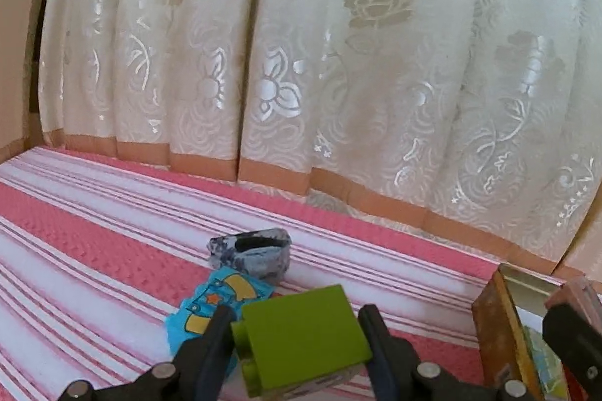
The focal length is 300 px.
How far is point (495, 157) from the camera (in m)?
0.306
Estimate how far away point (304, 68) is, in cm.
28.3
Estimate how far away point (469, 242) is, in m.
0.373
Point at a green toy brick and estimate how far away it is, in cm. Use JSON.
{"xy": [304, 343], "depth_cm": 9.4}
